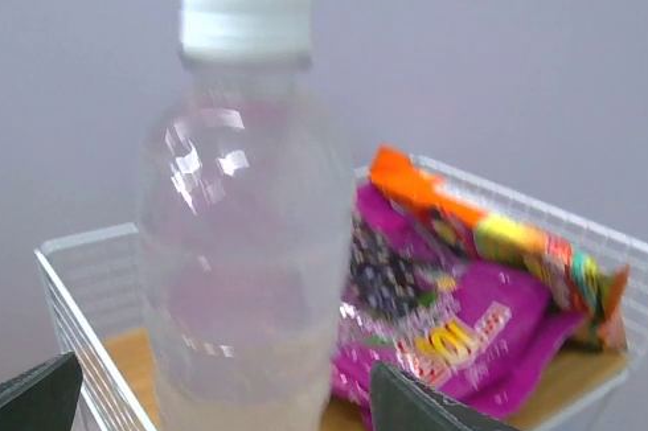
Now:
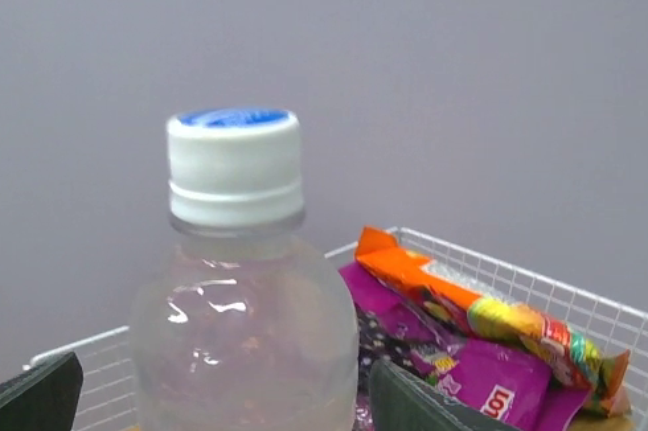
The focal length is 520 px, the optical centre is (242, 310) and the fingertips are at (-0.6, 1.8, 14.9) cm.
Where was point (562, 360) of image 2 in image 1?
[562, 280]
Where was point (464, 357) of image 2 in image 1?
[467, 281]
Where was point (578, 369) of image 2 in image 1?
[577, 289]
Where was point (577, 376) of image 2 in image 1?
[575, 297]
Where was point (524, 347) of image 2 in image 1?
[526, 268]
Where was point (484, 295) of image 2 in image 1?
[491, 212]
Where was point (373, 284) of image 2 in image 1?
[384, 207]
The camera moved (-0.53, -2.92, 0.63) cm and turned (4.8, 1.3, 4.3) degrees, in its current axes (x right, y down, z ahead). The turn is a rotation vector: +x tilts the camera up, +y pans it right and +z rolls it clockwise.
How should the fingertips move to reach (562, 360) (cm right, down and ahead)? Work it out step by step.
Same point in image 1: (562, 280)
Lens distortion: small
Without the rotation = (562, 280) rotated by (-4.8, -1.3, -4.3) degrees = (544, 301)
Shift in y = 301 - 360 = -59 px
Pixels from centre = 301 - 310 = -9 px
Depth = (focal length * move down - pixels from centre * move ahead) / shift = (520 * (-2.92) - (-9) * 0.63) / (-59) = (-1518.4 - (-5.67)) / (-59) = -1512.73 / (-59) = 25.6 cm
Right of the camera ~ 16.0 cm
Down from the camera ~ 2.5 cm
From the fingertips = (right, down, depth) - fingertips = (16.0, 2.5, 25.6) - (-0.6, 1.8, 14.9) = (16.6, 0.7, 10.7) cm
Between the fingers? no
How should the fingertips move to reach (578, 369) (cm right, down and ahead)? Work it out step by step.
Same point in image 1: (577, 289)
Lens distortion: small
Without the rotation = (577, 289) rotated by (-4.8, -1.3, -4.3) degrees = (559, 308)
Shift in y = 308 - 369 = -61 px
Pixels from centre = 308 - 310 = -2 px
Depth = (focal length * move down - pixels from centre * move ahead) / shift = (520 * (-2.92) - (-2) * 0.63) / (-61) = (-1518.4 - (-1.26)) / (-61) = -1517.14 / (-61) = 24.9 cm
Right of the camera ~ 16.3 cm
Down from the camera ~ 2.9 cm
From the fingertips = (right, down, depth) - fingertips = (16.3, 2.9, 24.9) - (-0.6, 1.8, 14.9) = (16.9, 1.1, 10.0) cm
Between the fingers? no
